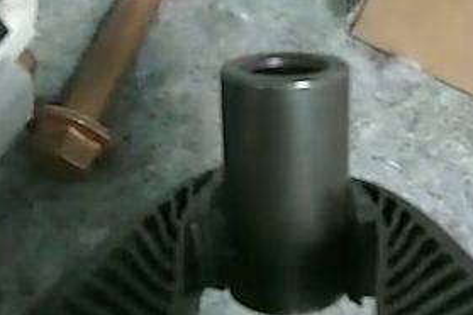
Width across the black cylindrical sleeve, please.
2.0 centimeters

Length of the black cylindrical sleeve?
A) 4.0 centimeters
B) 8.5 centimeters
A

